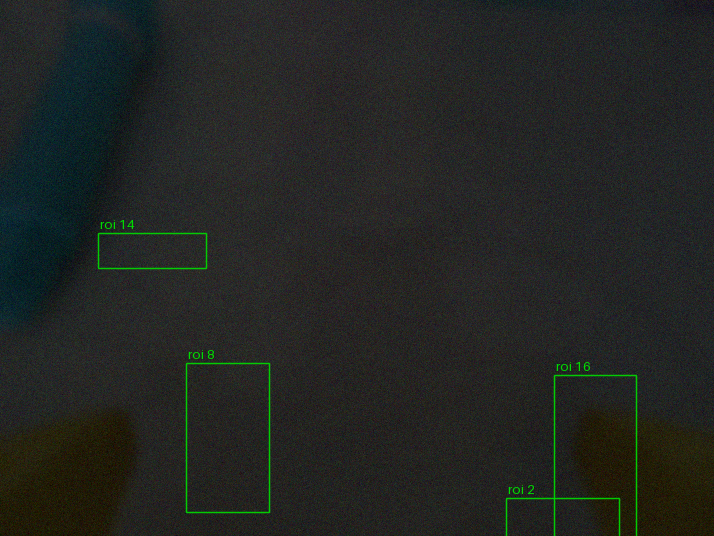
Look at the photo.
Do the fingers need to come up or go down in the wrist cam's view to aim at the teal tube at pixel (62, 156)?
Go up.
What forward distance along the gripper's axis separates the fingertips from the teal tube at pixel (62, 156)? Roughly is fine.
4 inches from the fingertips.
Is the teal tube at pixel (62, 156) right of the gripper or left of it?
For the teal tube at pixel (62, 156), it's left.
